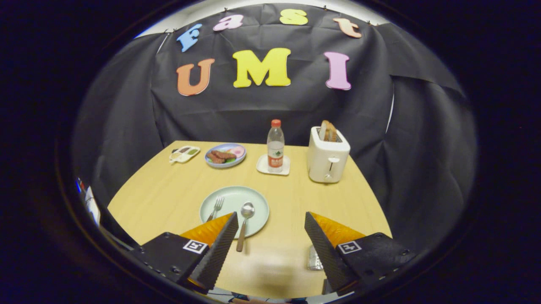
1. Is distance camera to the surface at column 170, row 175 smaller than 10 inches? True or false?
False.
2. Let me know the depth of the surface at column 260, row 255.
Approximately 9.0 inches.
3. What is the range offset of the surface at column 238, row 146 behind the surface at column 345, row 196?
Approximately 11.2 inches.
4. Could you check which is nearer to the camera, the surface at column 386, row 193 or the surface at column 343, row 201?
The surface at column 343, row 201.
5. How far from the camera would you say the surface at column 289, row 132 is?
Approximately 32.8 inches.
